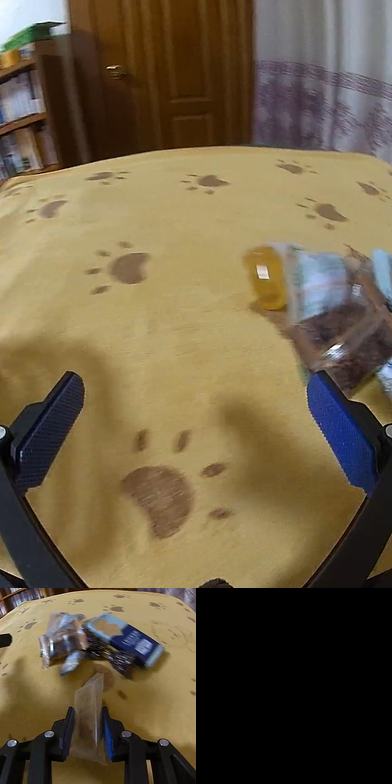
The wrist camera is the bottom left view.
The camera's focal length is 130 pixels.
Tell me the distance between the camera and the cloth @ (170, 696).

~13.5 cm

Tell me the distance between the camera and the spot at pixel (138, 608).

~28.8 cm

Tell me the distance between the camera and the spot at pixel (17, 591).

~92.4 cm

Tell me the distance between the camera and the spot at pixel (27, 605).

~41.0 cm

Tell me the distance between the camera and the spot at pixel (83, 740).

~10.4 cm

